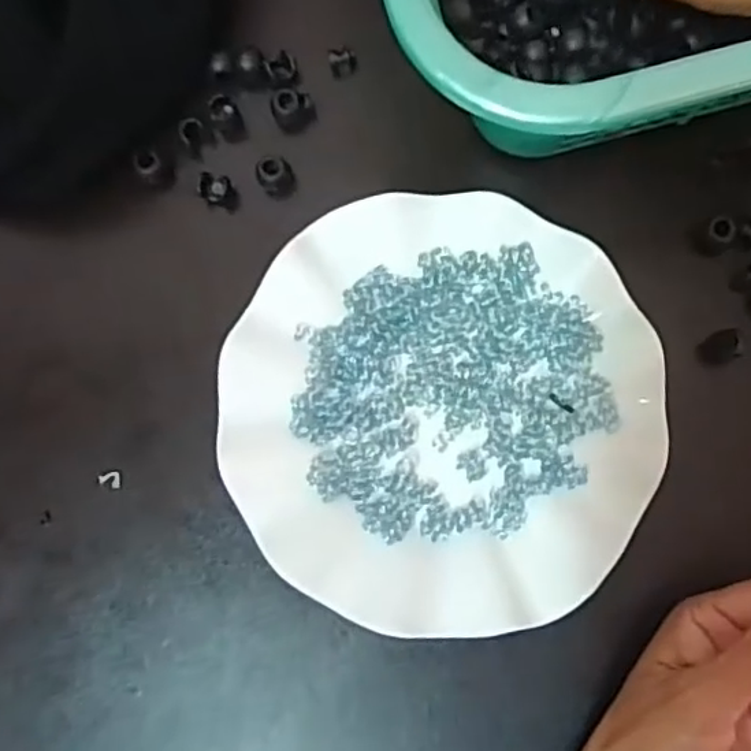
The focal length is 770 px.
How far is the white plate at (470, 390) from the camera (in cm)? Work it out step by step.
Endpoints: (218, 415), (668, 415)
Physical size ≈ 19.5 cm
Size in the image = 668 - 218 = 450 px
Depth = focal length · physical size / size in the image = 770 · 19.5 / 450 = 33.4 cm
